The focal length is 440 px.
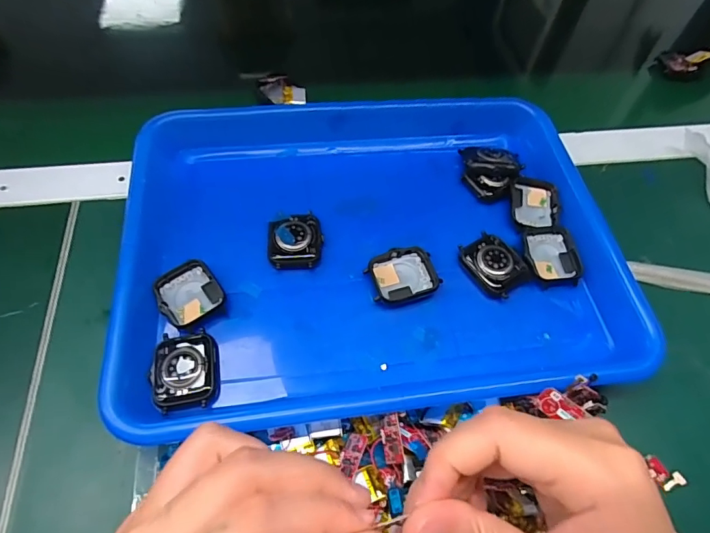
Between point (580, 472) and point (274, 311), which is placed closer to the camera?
point (580, 472)

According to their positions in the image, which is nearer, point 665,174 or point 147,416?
point 147,416

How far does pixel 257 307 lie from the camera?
291 millimetres

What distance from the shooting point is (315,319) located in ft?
0.946

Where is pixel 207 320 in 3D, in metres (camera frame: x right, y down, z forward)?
(-0.093, 0.034, 0.281)

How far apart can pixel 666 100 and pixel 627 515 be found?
1056 millimetres

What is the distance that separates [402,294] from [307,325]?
66 millimetres

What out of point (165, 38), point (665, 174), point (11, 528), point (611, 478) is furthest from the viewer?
point (165, 38)

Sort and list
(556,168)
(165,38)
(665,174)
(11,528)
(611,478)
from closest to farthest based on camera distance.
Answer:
(611,478)
(11,528)
(556,168)
(665,174)
(165,38)

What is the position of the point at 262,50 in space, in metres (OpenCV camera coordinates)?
(-0.227, -0.534, 1.098)

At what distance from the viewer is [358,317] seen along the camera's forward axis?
0.945 feet

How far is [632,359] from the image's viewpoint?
0.270 meters

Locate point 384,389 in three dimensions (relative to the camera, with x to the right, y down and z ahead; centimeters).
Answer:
(1.8, 7.4, 26.8)

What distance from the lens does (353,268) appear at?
30.6 centimetres

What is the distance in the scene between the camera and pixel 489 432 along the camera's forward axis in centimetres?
15.2

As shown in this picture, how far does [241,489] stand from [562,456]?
0.344 ft

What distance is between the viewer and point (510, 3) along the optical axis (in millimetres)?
1875

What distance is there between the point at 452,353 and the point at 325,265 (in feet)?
0.337

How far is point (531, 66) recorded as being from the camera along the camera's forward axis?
1.796 meters

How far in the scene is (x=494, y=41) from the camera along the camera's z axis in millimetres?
2055

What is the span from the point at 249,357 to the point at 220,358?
0.018 m

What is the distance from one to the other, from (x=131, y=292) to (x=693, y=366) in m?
0.378

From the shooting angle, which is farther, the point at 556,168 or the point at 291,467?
the point at 556,168
